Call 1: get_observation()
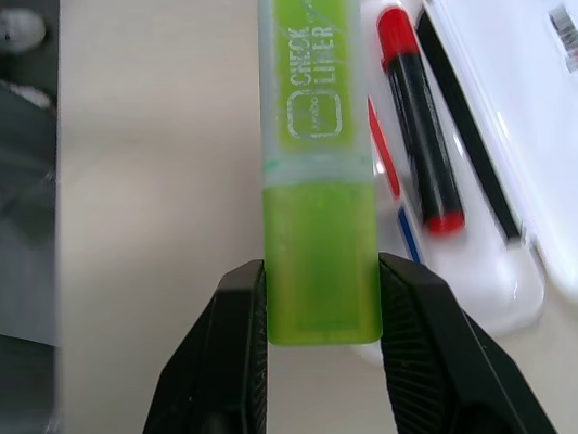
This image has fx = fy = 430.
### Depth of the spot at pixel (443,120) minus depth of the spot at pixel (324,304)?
12.3cm.

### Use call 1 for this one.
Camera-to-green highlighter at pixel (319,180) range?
9.2cm.

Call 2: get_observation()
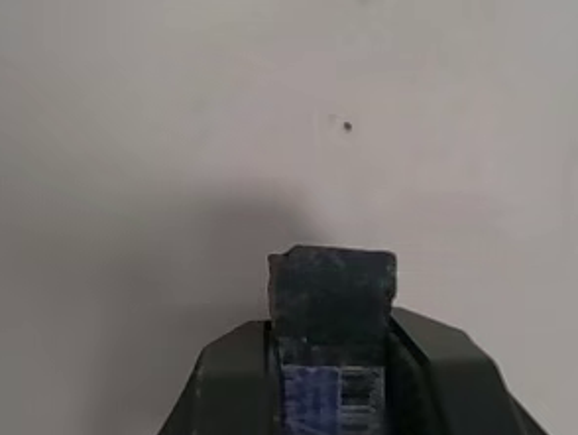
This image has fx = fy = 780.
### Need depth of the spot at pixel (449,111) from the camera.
11.5cm.

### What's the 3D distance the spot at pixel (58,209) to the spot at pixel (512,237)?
6.5cm.

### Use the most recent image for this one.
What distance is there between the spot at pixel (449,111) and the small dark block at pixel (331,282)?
4.0cm.

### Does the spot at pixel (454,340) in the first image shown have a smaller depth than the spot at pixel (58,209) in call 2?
Yes.

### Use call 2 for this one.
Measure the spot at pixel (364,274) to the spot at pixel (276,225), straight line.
2.2cm.

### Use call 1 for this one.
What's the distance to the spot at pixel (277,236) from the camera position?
9.3cm.

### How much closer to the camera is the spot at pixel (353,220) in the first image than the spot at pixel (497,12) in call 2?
2.7cm.

